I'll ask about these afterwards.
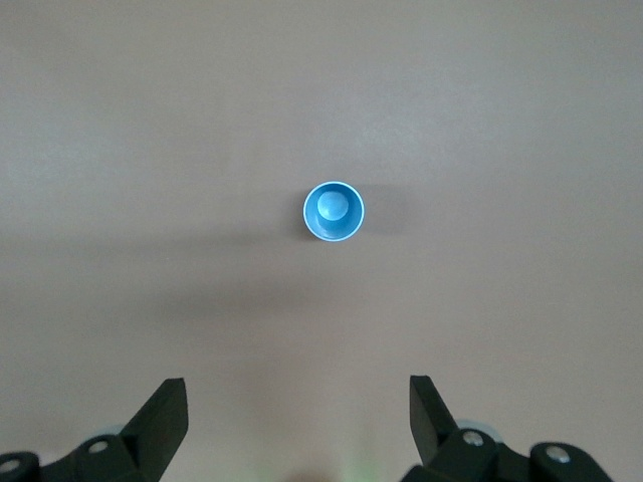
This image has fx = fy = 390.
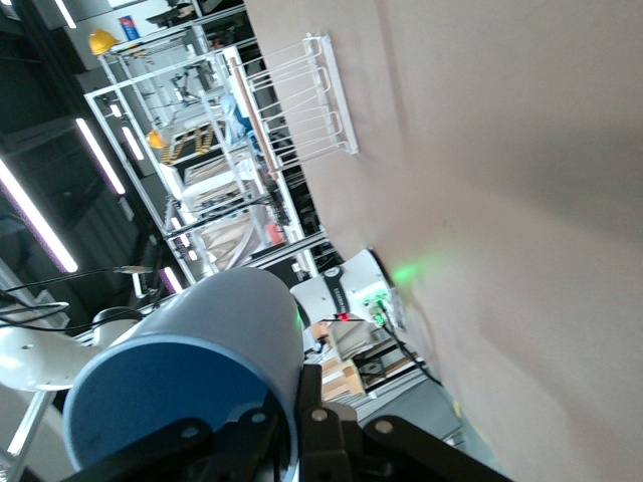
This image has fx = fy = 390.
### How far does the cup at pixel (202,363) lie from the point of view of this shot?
7.9 inches

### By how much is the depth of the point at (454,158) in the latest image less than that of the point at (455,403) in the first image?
7.5 inches

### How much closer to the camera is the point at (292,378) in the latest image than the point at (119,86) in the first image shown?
17.6 inches

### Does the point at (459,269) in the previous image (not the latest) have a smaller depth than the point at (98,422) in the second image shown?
nope

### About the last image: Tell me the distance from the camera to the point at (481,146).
16.2 inches

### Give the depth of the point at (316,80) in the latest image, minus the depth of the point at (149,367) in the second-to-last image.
7.2 inches

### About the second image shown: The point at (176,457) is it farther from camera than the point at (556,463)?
nope

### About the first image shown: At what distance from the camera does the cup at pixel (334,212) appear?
23.7 inches

